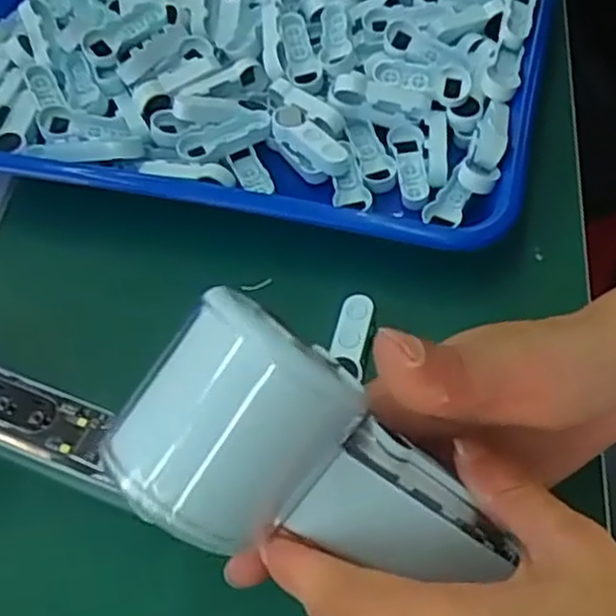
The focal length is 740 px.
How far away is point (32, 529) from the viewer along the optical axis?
0.329m

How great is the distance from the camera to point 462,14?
40.9 centimetres

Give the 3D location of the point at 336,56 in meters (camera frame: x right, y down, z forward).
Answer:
(0.017, -0.135, 0.406)

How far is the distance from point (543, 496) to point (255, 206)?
196mm

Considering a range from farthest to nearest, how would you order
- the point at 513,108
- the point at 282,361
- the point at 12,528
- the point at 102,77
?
the point at 102,77
the point at 513,108
the point at 12,528
the point at 282,361

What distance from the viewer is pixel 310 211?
348mm

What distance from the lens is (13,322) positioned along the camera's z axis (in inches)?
15.75

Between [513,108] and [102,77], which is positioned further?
[102,77]

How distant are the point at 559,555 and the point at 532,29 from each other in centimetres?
30.4

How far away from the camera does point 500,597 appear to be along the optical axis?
0.191 m

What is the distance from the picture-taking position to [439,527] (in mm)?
227

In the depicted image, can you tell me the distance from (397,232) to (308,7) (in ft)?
0.557

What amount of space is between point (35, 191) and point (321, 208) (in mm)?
143

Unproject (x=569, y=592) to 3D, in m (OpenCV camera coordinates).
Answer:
(0.070, 0.076, 0.189)

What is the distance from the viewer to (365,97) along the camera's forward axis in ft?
1.266

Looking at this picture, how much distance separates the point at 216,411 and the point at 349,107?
242 millimetres

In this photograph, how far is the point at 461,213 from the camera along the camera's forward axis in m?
0.362

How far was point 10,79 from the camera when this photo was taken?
1.388 ft

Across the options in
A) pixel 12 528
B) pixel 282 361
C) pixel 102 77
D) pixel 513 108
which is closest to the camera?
pixel 282 361

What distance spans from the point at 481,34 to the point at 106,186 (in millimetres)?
218

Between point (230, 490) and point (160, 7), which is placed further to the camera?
point (160, 7)

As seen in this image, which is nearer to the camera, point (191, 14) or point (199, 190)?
point (199, 190)

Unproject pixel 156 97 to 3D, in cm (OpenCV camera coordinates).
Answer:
(-7.5, -10.7, 39.9)
